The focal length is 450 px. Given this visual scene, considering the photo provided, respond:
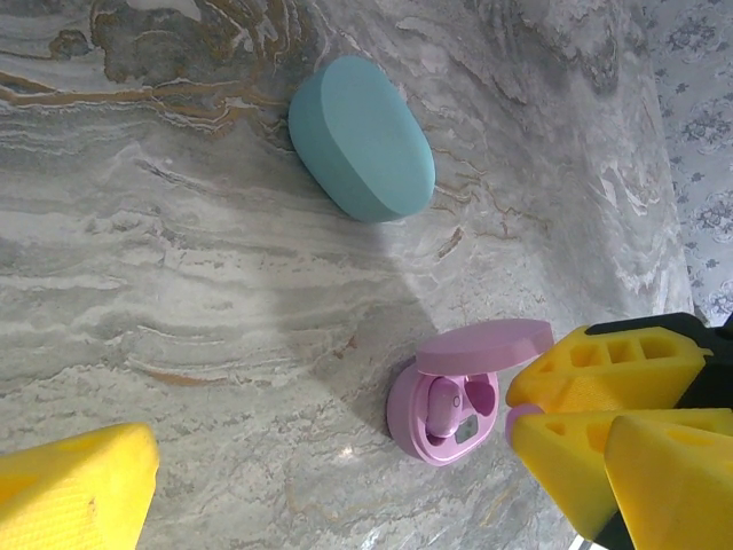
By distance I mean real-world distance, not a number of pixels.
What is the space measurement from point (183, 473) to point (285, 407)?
35 millimetres

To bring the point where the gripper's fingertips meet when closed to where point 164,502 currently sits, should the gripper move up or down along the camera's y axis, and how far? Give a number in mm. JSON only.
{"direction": "down", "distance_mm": 25}

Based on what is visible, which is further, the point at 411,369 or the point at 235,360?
the point at 411,369

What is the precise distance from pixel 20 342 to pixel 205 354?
43 millimetres

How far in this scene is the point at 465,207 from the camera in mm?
228

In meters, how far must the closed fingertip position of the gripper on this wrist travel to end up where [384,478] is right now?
0.090

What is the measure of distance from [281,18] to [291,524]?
17.2 cm

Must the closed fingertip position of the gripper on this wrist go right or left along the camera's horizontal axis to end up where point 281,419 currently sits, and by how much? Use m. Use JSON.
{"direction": "left", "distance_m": 0.031}

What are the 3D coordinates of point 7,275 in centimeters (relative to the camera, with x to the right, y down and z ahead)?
(-8.2, 0.0, 10.0)

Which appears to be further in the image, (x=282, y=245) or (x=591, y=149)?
(x=591, y=149)

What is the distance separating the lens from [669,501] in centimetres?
7.4

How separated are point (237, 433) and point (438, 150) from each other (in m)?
0.154

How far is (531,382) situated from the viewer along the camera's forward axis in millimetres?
163

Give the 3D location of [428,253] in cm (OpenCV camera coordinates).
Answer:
(2.6, -1.0, 20.4)

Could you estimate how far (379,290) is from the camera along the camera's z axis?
180 mm

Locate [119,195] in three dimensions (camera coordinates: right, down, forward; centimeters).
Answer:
(-6.7, -2.1, 11.8)

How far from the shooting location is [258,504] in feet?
0.445

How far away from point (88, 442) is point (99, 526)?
1.4cm

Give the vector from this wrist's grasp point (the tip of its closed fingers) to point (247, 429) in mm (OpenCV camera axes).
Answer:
(-39, 12, 43)

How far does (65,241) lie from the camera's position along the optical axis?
4.26 inches

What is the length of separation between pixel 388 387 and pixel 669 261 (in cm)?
44.9

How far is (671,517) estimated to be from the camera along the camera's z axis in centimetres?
7.4

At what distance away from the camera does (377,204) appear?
15.4 centimetres

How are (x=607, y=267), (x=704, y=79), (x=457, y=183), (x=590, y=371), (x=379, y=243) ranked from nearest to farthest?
(x=590, y=371) < (x=379, y=243) < (x=457, y=183) < (x=607, y=267) < (x=704, y=79)

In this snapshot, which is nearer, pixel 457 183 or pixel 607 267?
pixel 457 183

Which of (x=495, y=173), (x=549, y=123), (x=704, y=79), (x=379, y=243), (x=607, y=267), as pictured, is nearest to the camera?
(x=379, y=243)

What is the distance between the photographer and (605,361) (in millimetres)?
160
